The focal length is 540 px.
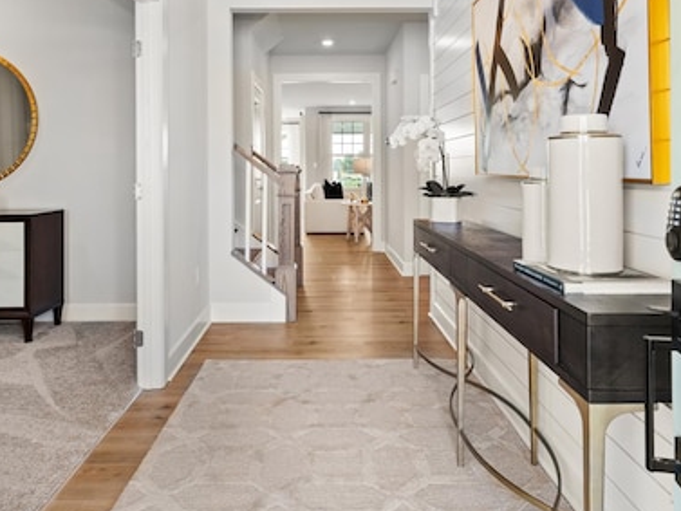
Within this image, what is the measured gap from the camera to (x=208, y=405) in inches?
103

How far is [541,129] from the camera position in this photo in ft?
6.28

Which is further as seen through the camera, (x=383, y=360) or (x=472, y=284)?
(x=383, y=360)

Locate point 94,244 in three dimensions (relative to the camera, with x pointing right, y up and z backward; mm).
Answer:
(-1876, 90, -4084)

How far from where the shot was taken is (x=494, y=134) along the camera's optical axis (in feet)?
8.00

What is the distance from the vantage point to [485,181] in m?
2.76

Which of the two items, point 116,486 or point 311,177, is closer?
point 116,486

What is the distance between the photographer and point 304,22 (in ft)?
19.2

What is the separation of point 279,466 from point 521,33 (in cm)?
190

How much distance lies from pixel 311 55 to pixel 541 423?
6.55 meters

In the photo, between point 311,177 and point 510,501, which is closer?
point 510,501

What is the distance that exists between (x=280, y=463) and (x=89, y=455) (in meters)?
0.76

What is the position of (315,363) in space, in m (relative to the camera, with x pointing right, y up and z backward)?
(-0.15, -0.62, -3.19)

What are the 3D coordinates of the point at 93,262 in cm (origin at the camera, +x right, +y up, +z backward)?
(-189, -5, -409)

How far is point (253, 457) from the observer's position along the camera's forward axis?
7.02 feet

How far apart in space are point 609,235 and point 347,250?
684 centimetres

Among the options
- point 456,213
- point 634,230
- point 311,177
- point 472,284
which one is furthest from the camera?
point 311,177

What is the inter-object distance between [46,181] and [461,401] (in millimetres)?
3522

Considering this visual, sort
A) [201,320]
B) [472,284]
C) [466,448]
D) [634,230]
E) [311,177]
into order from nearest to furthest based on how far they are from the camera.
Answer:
[634,230], [472,284], [466,448], [201,320], [311,177]

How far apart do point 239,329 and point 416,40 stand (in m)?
3.91

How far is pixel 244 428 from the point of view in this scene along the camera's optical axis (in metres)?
2.38

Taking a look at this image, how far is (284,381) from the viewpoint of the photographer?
2.91 meters

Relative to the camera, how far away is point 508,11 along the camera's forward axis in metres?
2.21
